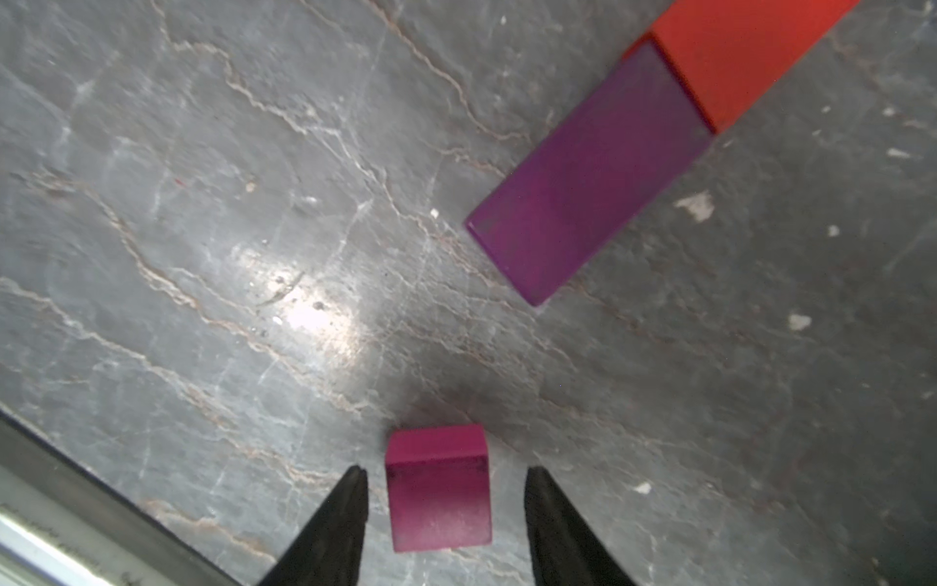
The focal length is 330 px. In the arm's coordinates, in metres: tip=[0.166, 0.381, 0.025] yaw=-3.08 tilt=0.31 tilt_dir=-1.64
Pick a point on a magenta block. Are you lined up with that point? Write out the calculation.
Magenta block: pixel (439, 486)
Going straight down, the gripper lands at: (456, 481)
Offset right in the image ≈ -0.005 m
Offset up in the image ≈ -0.001 m
Image right, in the arm's axes = (cos(yaw), sin(yaw)) = (cos(-3.08), sin(-3.08)) = (-0.998, -0.062)
Image up, in the arm's axes = (-sin(yaw), cos(yaw)) = (0.062, -0.998)
Move = offset right × image right + offset up × image up = -0.005 × (-0.998, -0.062) + (-0.001) × (0.062, -0.998) = (0.005, 0.001) m
Goal = tip + move = (0.166, 0.381) + (0.005, 0.001) = (0.171, 0.382) m
Length of the move = √(0.005² + 0.001²) = 0.005 m
Lined up (within 0.02 m)? 0.005 < 0.02, so yes
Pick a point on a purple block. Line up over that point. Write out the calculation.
Purple block: pixel (582, 172)
Going straight down, the gripper lands at: (456, 481)
Offset right in the image ≈ 0.030 m
Offset up in the image ≈ 0.080 m
Image right, in the arm's axes = (cos(yaw), sin(yaw)) = (cos(-3.08), sin(-3.08)) = (-0.998, -0.062)
Image up, in the arm's axes = (-sin(yaw), cos(yaw)) = (0.062, -0.998)
Move = offset right × image right + offset up × image up = 0.030 × (-0.998, -0.062) + 0.080 × (0.062, -0.998) = (-0.025, -0.082) m
Goal = tip + move = (0.166, 0.381) + (-0.025, -0.082) = (0.141, 0.299) m
Length of the move = √((-0.025)² + (-0.082)²) = 0.086 m
Already lined up (within 0.02 m)? 0.086 ≥ 0.02, so no
